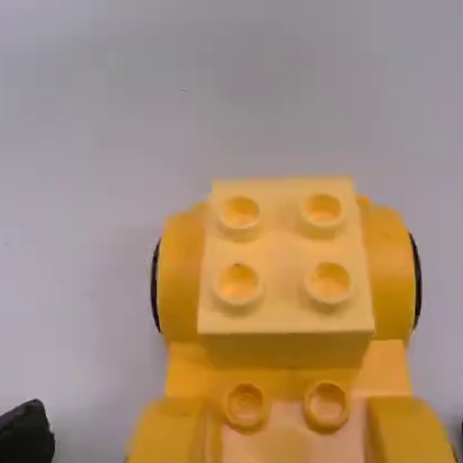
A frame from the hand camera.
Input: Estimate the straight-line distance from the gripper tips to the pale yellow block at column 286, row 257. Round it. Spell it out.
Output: Four centimetres
